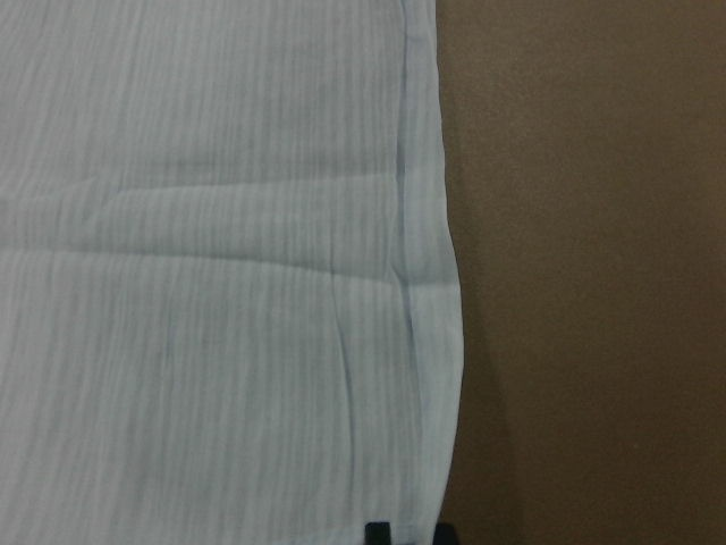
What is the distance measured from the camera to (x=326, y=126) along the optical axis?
210 mm

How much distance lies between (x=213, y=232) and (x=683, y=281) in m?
0.167

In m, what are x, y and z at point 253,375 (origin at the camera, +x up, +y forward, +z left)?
(-0.035, 0.177, 0.037)

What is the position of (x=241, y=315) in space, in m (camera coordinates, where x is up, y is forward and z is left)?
(-0.016, 0.185, 0.043)

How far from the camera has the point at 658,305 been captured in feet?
0.576

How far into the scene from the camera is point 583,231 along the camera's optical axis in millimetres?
187

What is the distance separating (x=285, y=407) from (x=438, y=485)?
0.179 ft

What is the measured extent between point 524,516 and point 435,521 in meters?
0.027

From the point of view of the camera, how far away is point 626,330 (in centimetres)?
17.3

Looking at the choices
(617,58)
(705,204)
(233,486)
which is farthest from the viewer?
(617,58)

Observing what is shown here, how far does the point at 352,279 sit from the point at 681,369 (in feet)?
0.365

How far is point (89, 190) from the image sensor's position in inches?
8.13

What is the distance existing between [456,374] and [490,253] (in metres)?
0.045

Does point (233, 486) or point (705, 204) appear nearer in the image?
point (233, 486)

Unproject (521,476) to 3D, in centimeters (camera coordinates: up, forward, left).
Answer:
(-6.3, 16.0, -4.8)

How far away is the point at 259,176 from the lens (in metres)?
0.204

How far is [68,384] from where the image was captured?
18.0 cm

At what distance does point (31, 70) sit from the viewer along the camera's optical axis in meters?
0.230

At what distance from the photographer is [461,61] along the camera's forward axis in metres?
0.217

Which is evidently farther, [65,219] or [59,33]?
[59,33]

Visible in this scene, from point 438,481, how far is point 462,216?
0.091 metres

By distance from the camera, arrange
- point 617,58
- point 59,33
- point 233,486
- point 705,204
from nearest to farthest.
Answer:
point 233,486 → point 705,204 → point 617,58 → point 59,33
